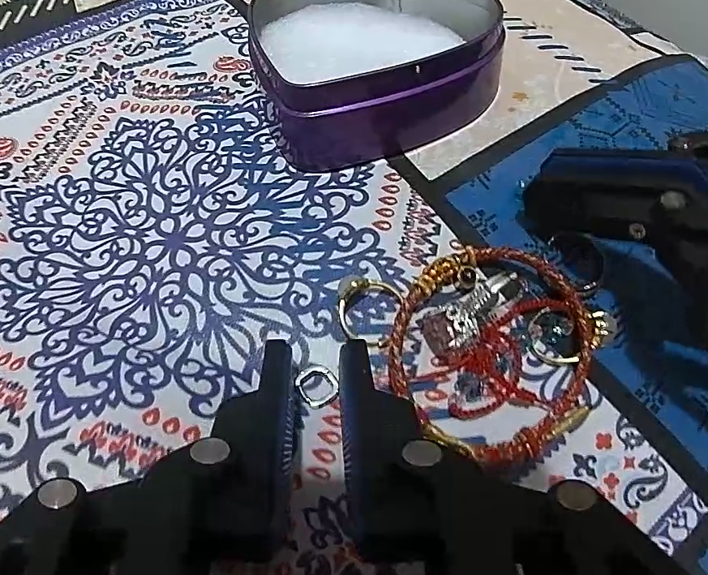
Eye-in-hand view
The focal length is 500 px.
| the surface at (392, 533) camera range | 7.0 centimeters |
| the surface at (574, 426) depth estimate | 11.7 centimeters |
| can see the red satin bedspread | No |
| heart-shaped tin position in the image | (384, 115) |
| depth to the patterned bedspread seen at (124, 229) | 14.8 centimeters |
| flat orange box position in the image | No flat orange box in this image |
